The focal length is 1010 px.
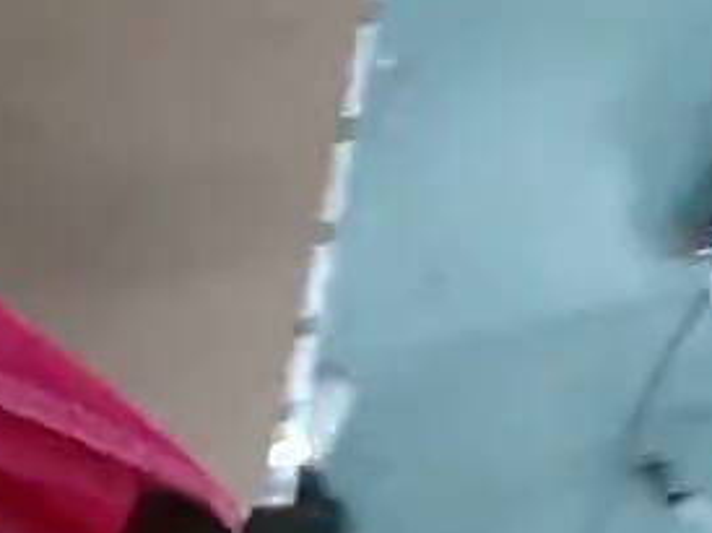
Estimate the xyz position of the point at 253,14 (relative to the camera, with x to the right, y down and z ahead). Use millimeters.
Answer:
(-29, -71, 281)

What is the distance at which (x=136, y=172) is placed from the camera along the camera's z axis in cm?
29.0

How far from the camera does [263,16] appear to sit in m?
0.283

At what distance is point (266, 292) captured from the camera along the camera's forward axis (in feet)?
1.113

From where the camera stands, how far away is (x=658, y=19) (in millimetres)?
555

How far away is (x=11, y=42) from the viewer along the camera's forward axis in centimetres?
25.1

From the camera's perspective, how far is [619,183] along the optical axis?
614mm

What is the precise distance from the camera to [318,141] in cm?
31.6

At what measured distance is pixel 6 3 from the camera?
24.6cm

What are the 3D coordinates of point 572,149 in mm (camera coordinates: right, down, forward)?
(123, -67, 580)

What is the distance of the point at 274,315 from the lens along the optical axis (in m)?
0.346
